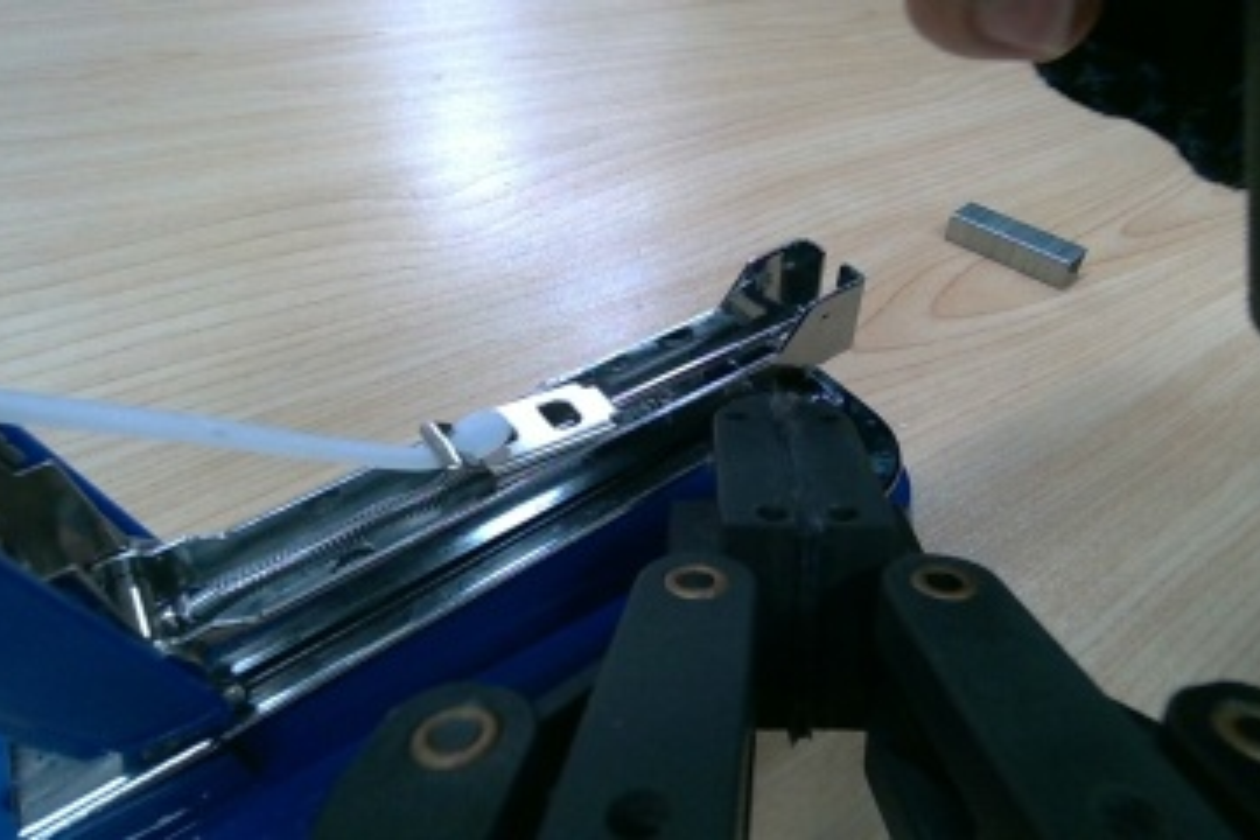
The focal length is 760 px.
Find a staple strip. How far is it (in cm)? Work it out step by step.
Position in the image: (1013, 243)
Endpoints: (955, 218), (1077, 270)
Apparent size = √((1077 - 955)² + (270 - 218)²) = 133 px
True size ≈ 3.6 cm
Distance from the camera = focal length · true size / apparent size = 760 · 3.6 / 133 = 20.6 cm
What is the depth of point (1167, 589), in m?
0.130
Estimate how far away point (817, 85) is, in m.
0.315
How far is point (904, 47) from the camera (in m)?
0.367
